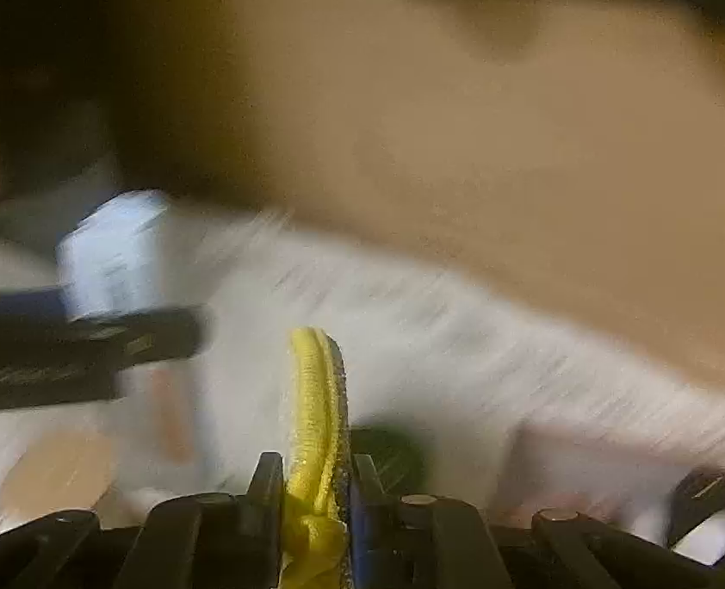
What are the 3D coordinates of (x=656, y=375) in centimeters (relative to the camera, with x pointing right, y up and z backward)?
(19.0, -4.9, -37.9)

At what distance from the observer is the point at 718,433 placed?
1.120 feet

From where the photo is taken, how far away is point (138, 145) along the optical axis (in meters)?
0.570

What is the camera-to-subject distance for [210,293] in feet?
1.657

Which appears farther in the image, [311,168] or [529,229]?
[311,168]

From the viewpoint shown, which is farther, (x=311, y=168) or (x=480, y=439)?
(x=311, y=168)

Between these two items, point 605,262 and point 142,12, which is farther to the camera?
point 142,12

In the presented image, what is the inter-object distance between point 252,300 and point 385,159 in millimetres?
152

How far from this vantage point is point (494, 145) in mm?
372

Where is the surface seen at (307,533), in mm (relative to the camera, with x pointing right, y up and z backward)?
(-9, -42, -108)

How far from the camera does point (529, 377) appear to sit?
15.56 inches

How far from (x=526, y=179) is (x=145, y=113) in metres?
0.350

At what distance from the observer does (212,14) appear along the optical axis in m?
0.435

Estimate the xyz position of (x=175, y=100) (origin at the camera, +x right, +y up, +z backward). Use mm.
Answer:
(-155, 165, -507)

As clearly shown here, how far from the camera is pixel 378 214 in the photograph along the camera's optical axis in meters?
0.453

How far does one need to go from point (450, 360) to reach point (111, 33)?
402 mm

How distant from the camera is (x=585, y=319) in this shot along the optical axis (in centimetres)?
39.6

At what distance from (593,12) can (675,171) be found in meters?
0.094

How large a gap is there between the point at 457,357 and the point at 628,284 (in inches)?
4.72

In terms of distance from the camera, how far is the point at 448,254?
0.436m

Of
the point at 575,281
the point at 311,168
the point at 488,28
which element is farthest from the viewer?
the point at 311,168

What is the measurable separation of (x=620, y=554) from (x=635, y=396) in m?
0.329

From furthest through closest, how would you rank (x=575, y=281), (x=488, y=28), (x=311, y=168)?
1. (x=311, y=168)
2. (x=575, y=281)
3. (x=488, y=28)
